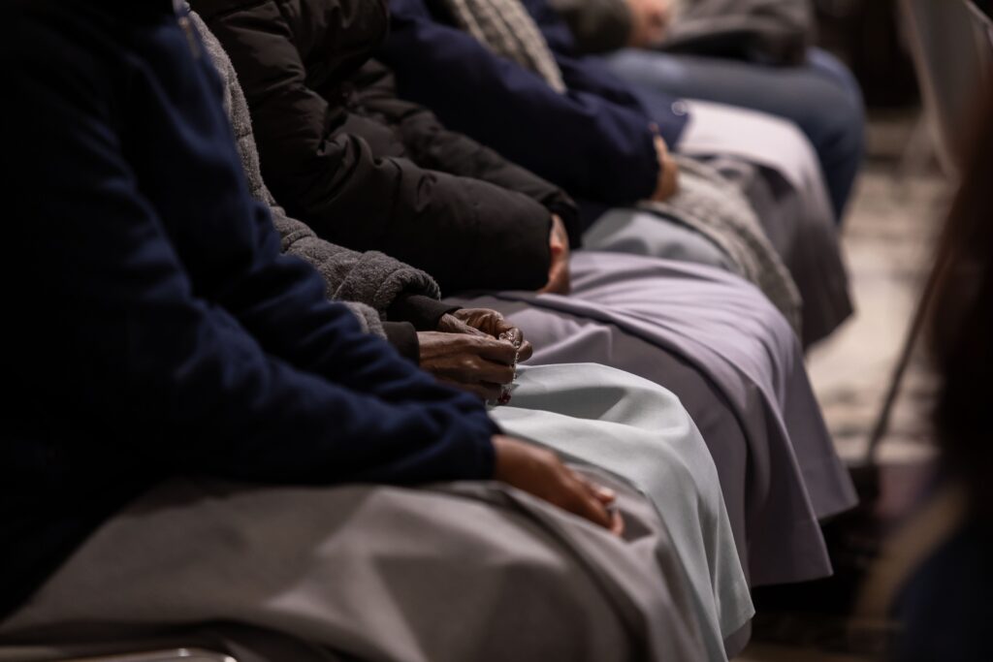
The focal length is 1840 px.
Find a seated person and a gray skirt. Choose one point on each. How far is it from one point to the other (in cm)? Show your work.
Seated person: at (542, 395), depth ≈ 197.7 cm
Gray skirt: at (712, 385), depth ≈ 208.8 cm
Difference across the image ≈ 19.5 cm
Depth difference = 208.8 - 197.7 = 11.1 cm
Total distance = √(difference across the image² + depth difference²) = √(19.5² + 11.1²) = 22.4 cm
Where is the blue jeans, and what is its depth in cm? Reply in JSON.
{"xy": [771, 94], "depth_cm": 351.0}
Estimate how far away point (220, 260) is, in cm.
166.5
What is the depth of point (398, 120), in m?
2.453
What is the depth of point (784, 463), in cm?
214.0
